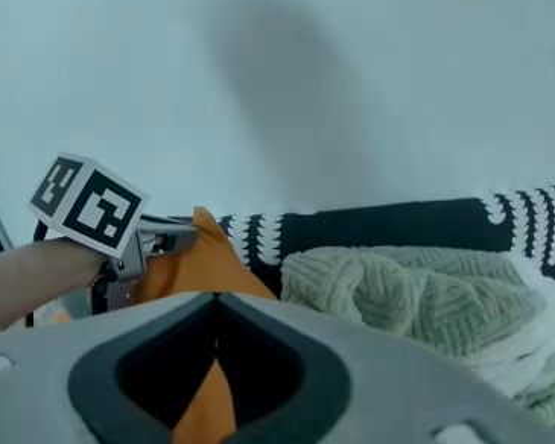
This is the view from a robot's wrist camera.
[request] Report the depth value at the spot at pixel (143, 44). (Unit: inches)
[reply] Around 13.2 in.
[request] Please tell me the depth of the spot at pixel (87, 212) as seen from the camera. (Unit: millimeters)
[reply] Around 139 mm.
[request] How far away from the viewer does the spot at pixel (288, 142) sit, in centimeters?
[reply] Around 43.0 cm.
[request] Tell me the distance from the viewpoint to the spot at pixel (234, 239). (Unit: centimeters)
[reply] Around 47.9 cm.
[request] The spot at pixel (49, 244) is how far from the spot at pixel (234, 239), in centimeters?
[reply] Around 35.7 cm.
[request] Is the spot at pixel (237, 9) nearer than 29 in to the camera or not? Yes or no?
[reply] Yes.
